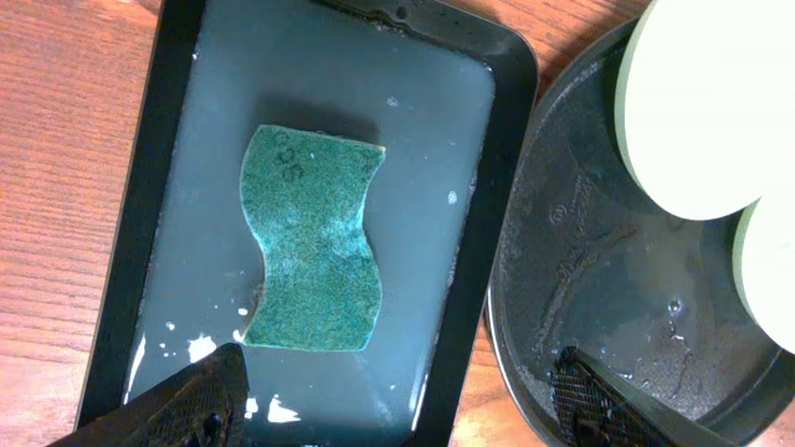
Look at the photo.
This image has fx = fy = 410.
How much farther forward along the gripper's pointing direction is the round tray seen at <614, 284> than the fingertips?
About 18.1 centimeters.
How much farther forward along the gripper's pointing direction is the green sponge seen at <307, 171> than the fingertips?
About 12.7 centimeters.
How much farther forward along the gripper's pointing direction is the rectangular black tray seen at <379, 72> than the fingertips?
About 18.2 centimeters.
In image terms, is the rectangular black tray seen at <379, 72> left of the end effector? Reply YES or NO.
YES
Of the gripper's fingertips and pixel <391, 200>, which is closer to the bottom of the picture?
The gripper's fingertips are closer to the bottom edge than pixel <391, 200>.
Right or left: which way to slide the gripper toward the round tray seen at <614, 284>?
Confirmed: right.
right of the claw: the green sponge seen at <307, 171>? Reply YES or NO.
NO
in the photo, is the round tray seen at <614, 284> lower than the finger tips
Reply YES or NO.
NO.
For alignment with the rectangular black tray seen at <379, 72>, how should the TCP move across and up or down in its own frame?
Go 1.2 centimeters to the left and 4.8 centimeters up.
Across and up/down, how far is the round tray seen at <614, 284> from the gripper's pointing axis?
The in-plane displacement from the gripper axis to the round tray seen at <614, 284> amounts to 16.1 centimeters to the right and 10.2 centimeters down.
